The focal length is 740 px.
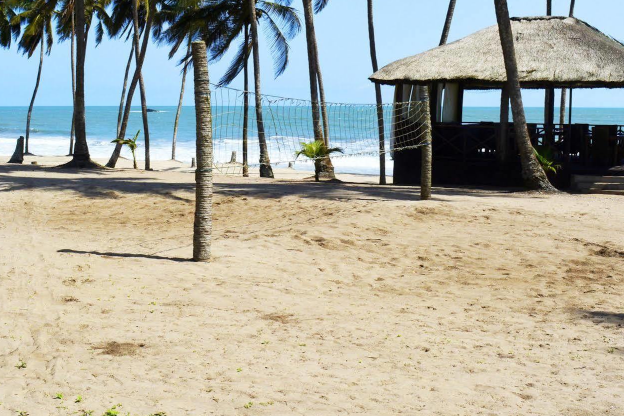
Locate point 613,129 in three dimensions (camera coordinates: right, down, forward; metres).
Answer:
(5.64, -1.46, 13.85)

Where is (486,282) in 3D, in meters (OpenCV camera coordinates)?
(1.51, 0.64, 6.45)

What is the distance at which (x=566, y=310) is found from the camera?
18.3 feet

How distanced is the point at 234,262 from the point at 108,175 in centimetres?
710

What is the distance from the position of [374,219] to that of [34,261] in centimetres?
382

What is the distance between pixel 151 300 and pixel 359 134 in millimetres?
36358

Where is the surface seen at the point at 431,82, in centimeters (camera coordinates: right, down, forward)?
(231, -242, 1423)

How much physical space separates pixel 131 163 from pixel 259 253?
2257 cm

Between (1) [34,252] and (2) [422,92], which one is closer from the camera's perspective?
(1) [34,252]

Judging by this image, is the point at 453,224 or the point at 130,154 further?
the point at 130,154

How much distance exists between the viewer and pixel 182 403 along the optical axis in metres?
3.56

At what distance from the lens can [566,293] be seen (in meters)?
6.09

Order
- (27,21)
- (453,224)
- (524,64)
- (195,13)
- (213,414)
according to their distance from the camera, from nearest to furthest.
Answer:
(213,414) → (453,224) → (524,64) → (195,13) → (27,21)

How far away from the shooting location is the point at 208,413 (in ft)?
11.3

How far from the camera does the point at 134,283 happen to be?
5916 millimetres

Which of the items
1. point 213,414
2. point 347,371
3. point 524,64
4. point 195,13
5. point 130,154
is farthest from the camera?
point 130,154

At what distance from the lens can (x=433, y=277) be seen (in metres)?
6.59

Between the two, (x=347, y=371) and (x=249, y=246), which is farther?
(x=249, y=246)

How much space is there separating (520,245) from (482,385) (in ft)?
13.0

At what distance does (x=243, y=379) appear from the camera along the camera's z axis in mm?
3905

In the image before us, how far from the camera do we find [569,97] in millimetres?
19657

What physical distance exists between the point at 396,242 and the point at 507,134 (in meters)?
6.80

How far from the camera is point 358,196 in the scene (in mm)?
10435
